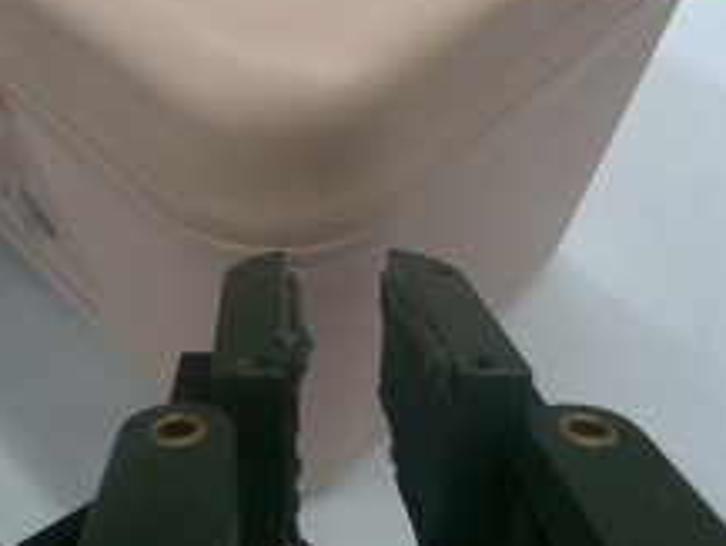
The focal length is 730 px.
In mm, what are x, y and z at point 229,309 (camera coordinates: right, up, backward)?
(-16, -4, -84)

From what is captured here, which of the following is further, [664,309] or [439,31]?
[664,309]

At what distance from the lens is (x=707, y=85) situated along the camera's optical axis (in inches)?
13.41

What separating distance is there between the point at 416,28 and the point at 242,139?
30 mm

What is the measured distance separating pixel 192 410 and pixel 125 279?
0.106 metres

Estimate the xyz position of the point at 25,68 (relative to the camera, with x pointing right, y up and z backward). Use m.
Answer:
(-0.060, 0.036, -0.123)

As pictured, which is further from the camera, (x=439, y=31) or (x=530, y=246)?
(x=530, y=246)

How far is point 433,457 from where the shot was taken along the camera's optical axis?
81mm

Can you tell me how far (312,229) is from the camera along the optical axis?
94mm

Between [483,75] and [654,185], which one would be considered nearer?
[483,75]

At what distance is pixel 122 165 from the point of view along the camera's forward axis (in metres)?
0.109

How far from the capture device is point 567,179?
0.718 feet

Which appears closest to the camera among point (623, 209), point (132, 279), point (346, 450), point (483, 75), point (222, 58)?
point (222, 58)

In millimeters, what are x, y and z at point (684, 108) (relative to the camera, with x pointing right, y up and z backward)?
(136, 71, -329)

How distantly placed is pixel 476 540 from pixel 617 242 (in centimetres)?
22.0

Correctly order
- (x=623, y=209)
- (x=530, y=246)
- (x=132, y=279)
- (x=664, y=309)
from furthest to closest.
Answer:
(x=623, y=209), (x=664, y=309), (x=530, y=246), (x=132, y=279)

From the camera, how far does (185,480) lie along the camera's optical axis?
0.062 m

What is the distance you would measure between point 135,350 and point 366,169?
0.411ft

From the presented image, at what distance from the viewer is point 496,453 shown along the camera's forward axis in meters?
0.078

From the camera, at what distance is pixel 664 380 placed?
24.8 centimetres

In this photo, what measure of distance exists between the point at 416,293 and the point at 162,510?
45 mm

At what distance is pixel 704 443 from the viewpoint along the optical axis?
23.6cm

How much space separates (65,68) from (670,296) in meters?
0.222
